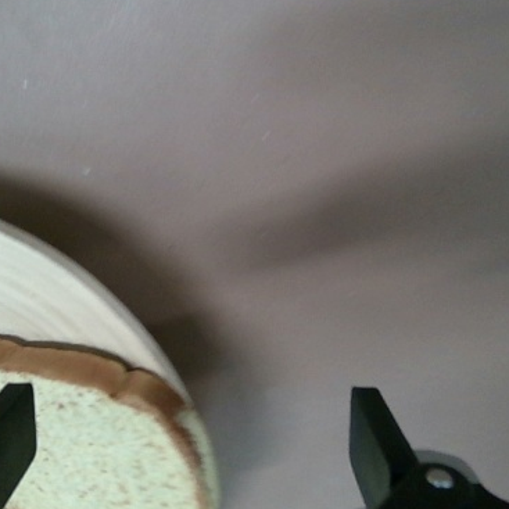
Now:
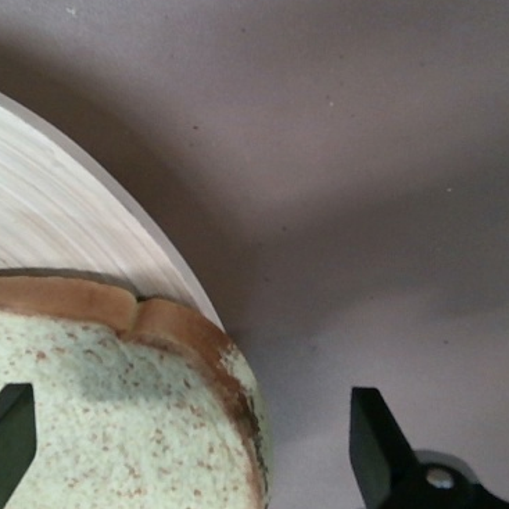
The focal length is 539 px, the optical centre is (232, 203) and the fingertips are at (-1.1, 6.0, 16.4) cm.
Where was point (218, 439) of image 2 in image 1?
[176, 469]
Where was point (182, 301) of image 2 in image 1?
[155, 373]
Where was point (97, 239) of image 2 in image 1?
[99, 328]
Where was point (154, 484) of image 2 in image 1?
[136, 498]
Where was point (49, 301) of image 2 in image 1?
[67, 370]
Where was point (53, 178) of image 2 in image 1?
[69, 291]
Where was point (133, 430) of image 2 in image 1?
[122, 460]
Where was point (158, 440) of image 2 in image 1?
[137, 467]
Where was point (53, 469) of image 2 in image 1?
[69, 484]
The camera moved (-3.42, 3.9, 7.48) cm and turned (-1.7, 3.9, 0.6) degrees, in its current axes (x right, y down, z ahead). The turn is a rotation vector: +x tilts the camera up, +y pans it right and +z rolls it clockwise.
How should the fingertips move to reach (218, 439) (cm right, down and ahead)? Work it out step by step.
Same point in image 1: (176, 469)
Lens distortion: small
With the camera's turn undone = (176, 469) rotated by (1.7, -3.9, -0.6) degrees = (142, 452)
Disparity in x = 142 - 218 = -76 px
Pixels from centre = 142 - 232 = -90 px
Depth = (focal length * move right - pixels from centre * move ahead) / disparity = (539 * (-3.42) - (-90) * 7.48) / (-76) = (-1843.38 - (-673.2)) / (-76) = -1170.18 / (-76) = 15.4 cm
Right of the camera = (x - centre x) * depth / focal length = (218 - 232) * 15.4 / 539 = -0.4 cm
Down from the camera = (y - centre y) * depth / focal length = (439 - 203) * 15.4 / 539 = 6.7 cm
From the fingertips = (right, down, depth) - fingertips = (-0.4, 6.7, 15.4) - (-1.1, 6.0, 16.4) = (0.7, 0.7, -1.0) cm
If I closed now, would that point be between the fingertips? yes
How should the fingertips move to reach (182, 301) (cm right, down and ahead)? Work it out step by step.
Same point in image 1: (155, 373)
Lens distortion: small
With the camera's turn undone = (155, 373) rotated by (1.7, -3.9, -0.6) degrees = (120, 358)
Disparity in x = 120 - 182 = -62 px
Pixels from centre = 120 - 232 = -112 px
Depth = (focal length * move right - pixels from centre * move ahead) / disparity = (539 * (-3.42) - (-112) * 7.48) / (-62) = (-1843.38 - (-837.76)) / (-62) = -1005.62 / (-62) = 16.2 cm
Right of the camera = (x - centre x) * depth / focal length = (182 - 232) * 16.2 / 539 = -1.5 cm
Down from the camera = (y - centre y) * depth / focal length = (301 - 203) * 16.2 / 539 = 2.9 cm
From the fingertips = (right, down, depth) - fingertips = (-1.5, 2.9, 16.2) - (-1.1, 6.0, 16.4) = (-0.4, -3.1, -0.2) cm
If I closed now, would that point be between the fingertips? no
